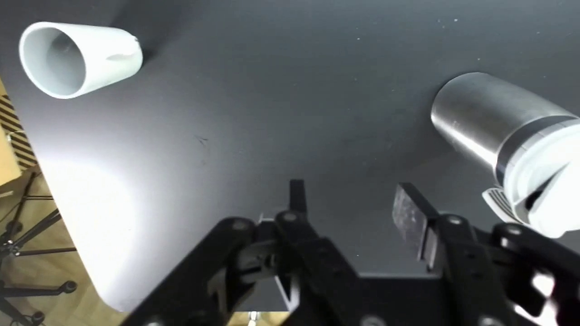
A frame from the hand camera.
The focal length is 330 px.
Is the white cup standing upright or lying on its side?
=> The white cup is lying on its side.
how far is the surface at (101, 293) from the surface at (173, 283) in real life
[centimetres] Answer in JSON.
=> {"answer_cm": 76.8}
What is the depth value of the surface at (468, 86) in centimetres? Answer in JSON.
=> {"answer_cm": 39.3}
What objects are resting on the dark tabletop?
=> White cup, silver container with white top, grey slotted item
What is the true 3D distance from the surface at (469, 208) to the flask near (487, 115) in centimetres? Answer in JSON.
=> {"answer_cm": 25.3}
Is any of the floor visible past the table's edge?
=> Yes, at the lower left
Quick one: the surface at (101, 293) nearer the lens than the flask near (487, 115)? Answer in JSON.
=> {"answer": false}
